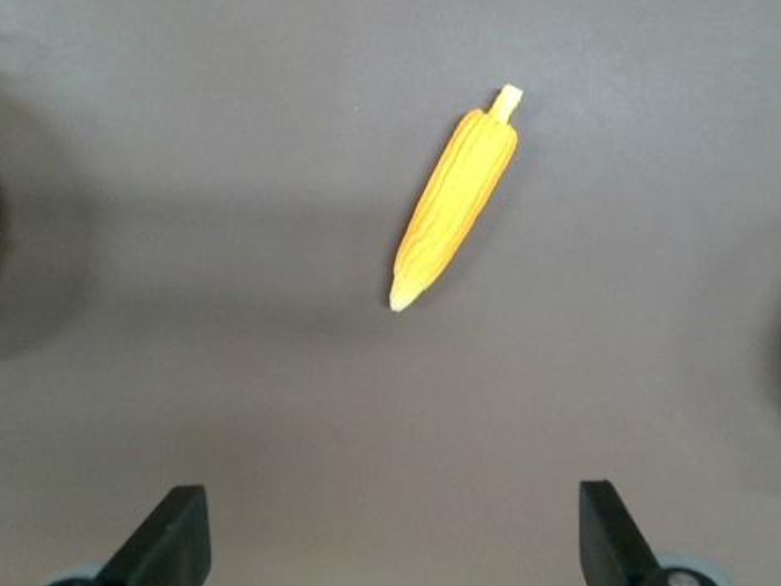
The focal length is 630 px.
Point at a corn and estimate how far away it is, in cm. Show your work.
Location: (475, 159)
Edges: (392, 309), (514, 87)
Size in pixels = sqrt((514 - 392)^2 + (309 - 87)^2) = 253 px
True size: about 21.1 cm
Depth = focal length * true size / size in pixels = 630 * 21.1 / 253 = 52.5 cm
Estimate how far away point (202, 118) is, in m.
0.538
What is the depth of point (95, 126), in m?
0.540
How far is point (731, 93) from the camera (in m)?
0.530
